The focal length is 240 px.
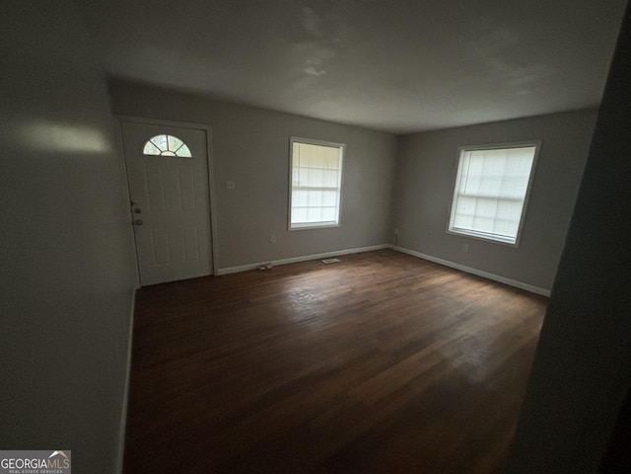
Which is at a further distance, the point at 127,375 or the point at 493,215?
the point at 493,215

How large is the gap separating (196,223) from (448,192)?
4.22 meters

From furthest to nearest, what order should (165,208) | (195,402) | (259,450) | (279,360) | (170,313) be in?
(165,208)
(170,313)
(279,360)
(195,402)
(259,450)

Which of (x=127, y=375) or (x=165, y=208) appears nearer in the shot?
(x=127, y=375)

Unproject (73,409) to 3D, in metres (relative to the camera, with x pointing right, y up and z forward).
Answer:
(-0.65, -0.46, 0.66)

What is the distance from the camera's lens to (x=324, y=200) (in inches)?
179

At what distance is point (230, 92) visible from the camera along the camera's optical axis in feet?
9.37

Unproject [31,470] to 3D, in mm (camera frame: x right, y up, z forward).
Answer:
(-590, -484, 506)

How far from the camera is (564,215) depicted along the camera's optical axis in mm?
3174

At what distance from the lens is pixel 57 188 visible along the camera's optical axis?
0.70 metres

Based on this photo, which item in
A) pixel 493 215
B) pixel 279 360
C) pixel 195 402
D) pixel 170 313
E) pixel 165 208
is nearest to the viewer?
pixel 195 402

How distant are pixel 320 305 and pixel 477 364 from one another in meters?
1.55

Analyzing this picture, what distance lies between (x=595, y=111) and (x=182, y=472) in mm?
5116

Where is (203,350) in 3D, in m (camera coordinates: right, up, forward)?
(-0.93, -0.94, 2.03)

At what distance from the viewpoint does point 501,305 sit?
3045 millimetres

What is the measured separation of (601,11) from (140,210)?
4.15 metres

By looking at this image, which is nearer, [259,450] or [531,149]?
[259,450]

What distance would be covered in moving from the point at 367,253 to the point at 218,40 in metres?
4.21

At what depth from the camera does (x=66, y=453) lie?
1.97ft

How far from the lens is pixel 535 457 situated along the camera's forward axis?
2.27 ft

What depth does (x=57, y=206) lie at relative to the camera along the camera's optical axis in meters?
0.68

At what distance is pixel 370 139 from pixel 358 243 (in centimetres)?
208

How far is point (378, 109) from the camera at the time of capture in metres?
3.32
